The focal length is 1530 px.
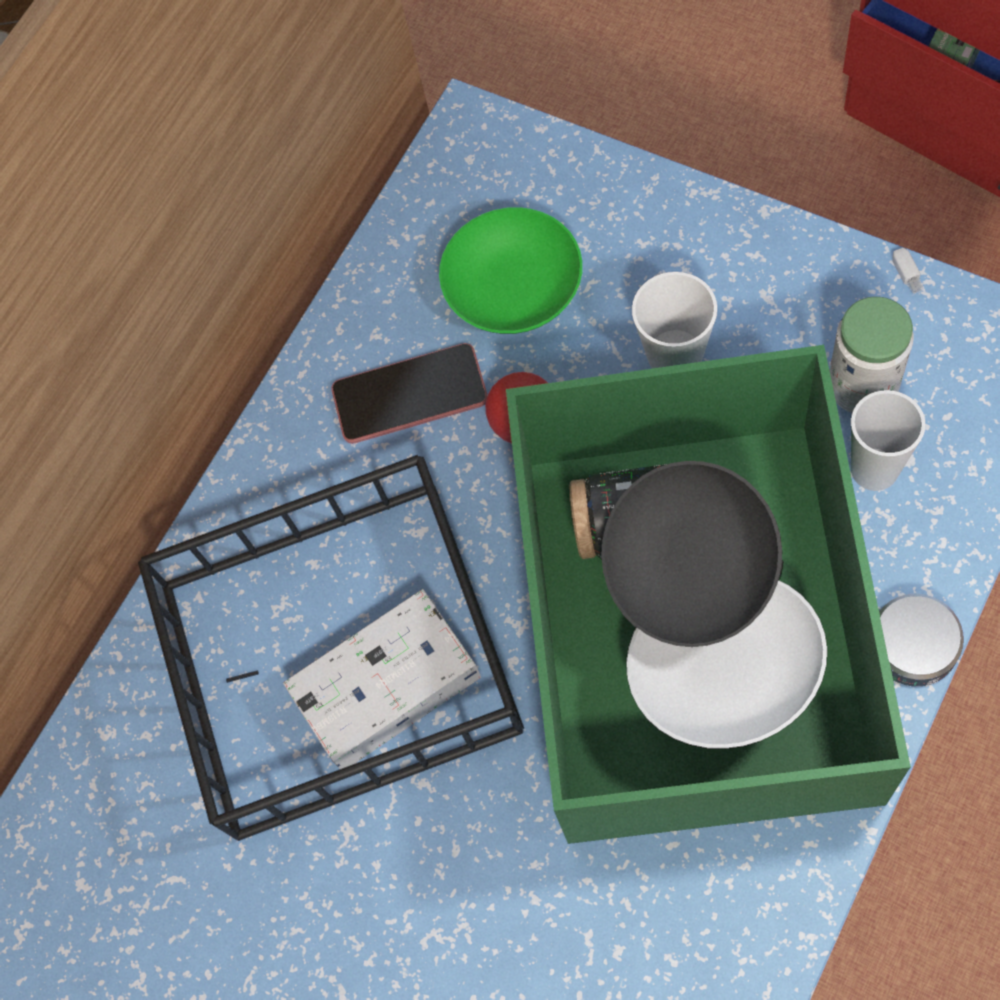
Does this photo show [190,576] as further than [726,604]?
Yes

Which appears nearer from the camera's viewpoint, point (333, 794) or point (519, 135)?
point (333, 794)

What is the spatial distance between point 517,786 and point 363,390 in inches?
18.09

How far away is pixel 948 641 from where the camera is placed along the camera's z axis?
1.444 m

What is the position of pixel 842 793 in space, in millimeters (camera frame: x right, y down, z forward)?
(303, 259, 1349)

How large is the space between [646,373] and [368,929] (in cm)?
58.5

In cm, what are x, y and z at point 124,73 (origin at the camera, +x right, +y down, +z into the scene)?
(-32.4, -36.9, 132.0)

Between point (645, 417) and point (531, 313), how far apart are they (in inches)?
8.63

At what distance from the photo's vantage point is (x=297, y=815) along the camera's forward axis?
1.476m

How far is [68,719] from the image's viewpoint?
61.03 inches

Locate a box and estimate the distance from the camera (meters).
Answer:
(382, 680), 1.479 meters

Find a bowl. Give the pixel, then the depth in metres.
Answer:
(733, 677), 1.421 metres

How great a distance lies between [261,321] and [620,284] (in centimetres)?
41.1

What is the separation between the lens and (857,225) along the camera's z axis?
2.659 m

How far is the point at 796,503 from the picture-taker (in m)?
1.546

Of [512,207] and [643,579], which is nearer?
[643,579]

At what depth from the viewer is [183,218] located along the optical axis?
150.2cm

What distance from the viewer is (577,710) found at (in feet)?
4.893

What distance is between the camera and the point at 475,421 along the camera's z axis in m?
1.624
